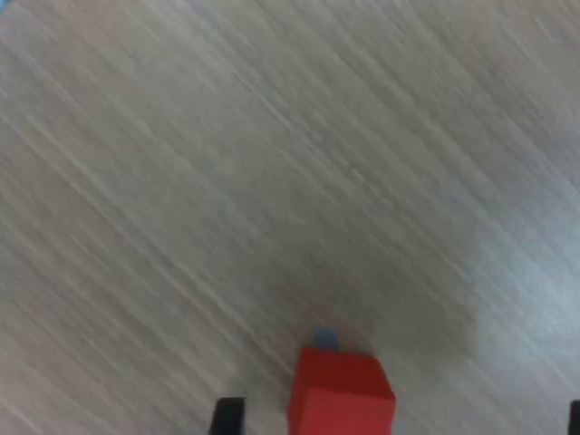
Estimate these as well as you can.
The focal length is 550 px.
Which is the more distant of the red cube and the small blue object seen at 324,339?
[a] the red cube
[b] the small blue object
b
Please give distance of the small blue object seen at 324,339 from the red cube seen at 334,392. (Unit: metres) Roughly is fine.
0.03 m.
